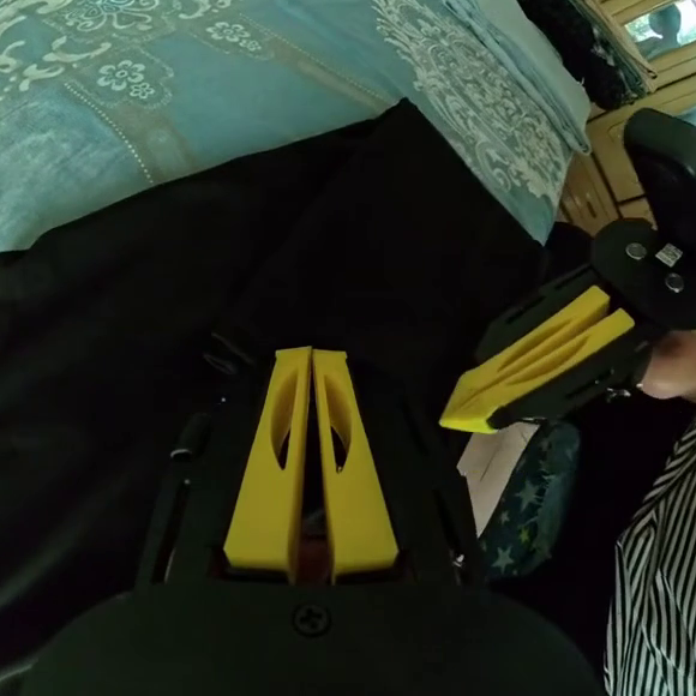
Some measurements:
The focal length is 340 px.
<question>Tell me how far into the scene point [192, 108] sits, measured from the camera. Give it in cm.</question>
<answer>It's roughly 20.4 centimetres from the lens.</answer>
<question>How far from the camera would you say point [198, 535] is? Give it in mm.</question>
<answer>Approximately 59 millimetres.</answer>
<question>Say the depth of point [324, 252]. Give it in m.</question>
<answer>About 0.222 metres.</answer>
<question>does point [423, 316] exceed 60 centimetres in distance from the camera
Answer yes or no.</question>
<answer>No</answer>
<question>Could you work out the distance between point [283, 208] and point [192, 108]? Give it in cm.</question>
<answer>Best guess: 11.7 centimetres.</answer>
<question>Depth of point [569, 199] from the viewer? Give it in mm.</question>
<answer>Somewhere near 1333 millimetres.</answer>
